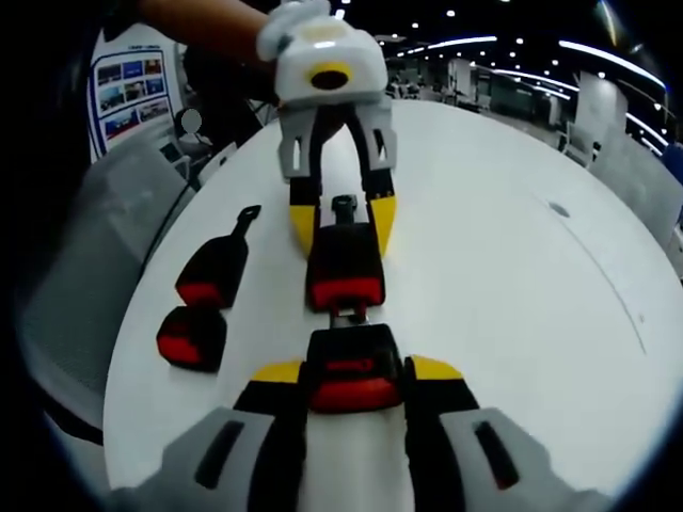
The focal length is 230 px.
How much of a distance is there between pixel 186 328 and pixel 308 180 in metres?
0.140

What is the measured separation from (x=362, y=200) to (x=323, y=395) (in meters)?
0.214

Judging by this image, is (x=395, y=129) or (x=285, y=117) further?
(x=395, y=129)

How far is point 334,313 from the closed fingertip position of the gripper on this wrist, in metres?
0.036

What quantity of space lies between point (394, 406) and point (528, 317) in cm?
12.1

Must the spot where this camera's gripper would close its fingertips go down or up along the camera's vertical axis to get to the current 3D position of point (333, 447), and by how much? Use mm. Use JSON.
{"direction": "down", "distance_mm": 38}

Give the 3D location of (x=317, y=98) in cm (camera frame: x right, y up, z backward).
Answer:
(-2.2, 11.3, -12.5)

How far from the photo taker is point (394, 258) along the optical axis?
185 mm

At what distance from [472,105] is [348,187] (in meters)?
5.780

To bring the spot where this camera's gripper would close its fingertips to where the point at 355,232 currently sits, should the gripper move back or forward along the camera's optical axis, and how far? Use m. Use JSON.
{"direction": "forward", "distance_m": 0.046}

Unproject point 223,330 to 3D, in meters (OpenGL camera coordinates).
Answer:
(-0.091, -0.049, -0.140)

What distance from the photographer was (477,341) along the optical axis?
4.89 inches

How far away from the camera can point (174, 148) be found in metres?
1.189

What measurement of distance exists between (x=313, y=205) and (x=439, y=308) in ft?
0.395

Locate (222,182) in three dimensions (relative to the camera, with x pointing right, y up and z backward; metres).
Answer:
(-0.244, 0.153, -0.367)

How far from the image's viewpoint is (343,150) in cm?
40.2

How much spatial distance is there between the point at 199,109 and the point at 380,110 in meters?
2.121

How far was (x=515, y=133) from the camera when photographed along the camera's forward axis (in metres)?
0.624

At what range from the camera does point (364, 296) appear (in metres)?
0.141

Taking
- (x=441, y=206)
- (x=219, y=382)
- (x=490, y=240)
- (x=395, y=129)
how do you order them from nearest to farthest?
(x=219, y=382) < (x=490, y=240) < (x=441, y=206) < (x=395, y=129)

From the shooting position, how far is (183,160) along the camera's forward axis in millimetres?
1250

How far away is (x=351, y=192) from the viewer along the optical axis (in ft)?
0.890

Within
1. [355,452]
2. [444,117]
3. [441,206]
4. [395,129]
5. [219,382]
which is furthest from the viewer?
[444,117]

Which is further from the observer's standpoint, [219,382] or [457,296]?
[457,296]

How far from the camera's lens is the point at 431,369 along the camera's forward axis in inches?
3.46

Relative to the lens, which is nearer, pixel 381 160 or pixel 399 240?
pixel 381 160

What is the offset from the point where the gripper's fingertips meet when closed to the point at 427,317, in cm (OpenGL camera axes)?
(4.9, 2.4, -1.8)
